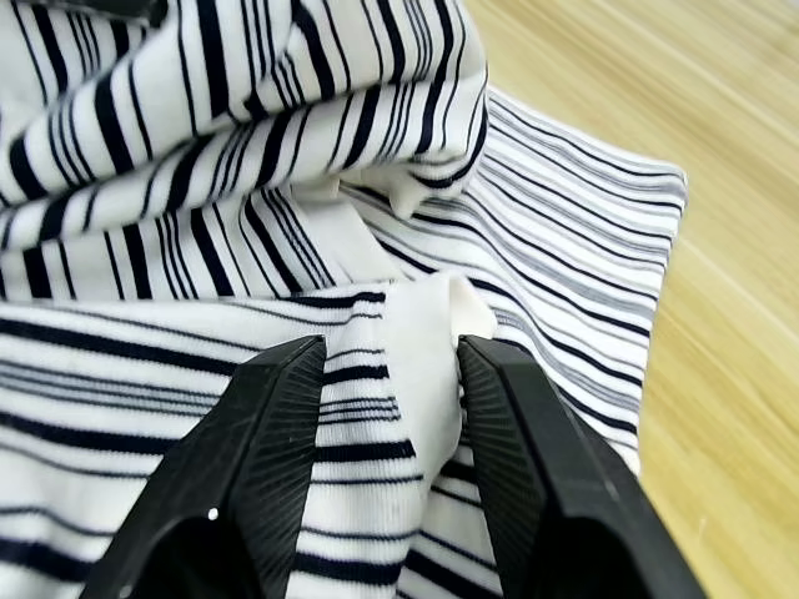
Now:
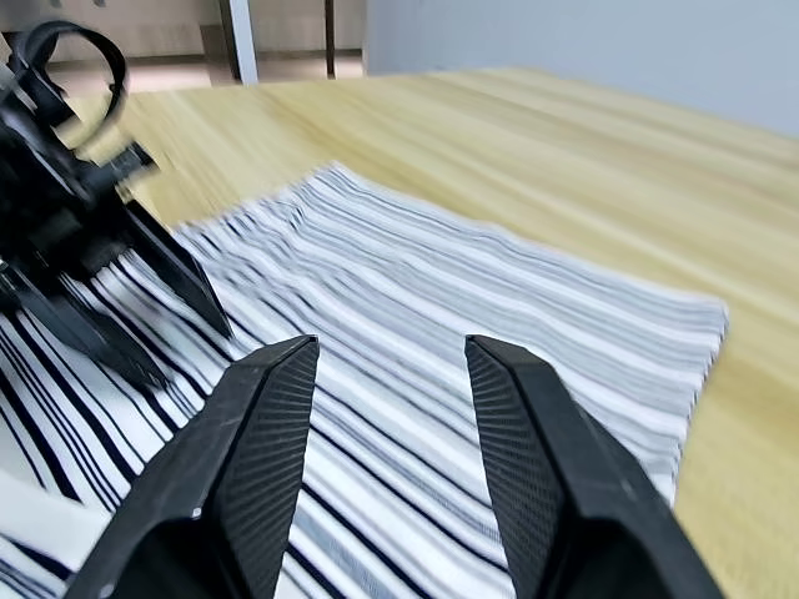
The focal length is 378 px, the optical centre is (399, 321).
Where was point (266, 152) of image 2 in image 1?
out of view
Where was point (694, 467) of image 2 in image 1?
[756, 229]
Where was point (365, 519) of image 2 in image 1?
[515, 231]
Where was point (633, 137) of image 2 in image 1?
out of view
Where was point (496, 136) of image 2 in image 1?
out of view
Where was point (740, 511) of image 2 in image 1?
[789, 259]
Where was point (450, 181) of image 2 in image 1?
out of view
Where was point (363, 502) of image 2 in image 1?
[510, 220]
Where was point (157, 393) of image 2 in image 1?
moved
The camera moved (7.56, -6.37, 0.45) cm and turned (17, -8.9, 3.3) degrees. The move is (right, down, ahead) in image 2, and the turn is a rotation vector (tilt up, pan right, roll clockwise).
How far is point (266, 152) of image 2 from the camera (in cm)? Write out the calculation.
Match in image 1: out of view, so can't triangulate
Estimated depth ≈ 38.8 cm
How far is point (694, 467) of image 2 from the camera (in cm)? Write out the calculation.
Match in image 1: (756, 229)
Lens distortion: small
With the camera's turn undone = (756, 229) rotated by (-17, 8.9, -3.3) degrees = (864, 312)
Shift in x = 864 − 694 = 170 px
Pixels from centre = 864 − 399 = 465 px
Depth = (focal length × move right − pixels from centre × move ahead) / shift = (378 × 7.56 − 465 × 0.45) / 170 = (2857.68 − 209.25) / 170 = 2648.43 / 170 = 15.6 cm
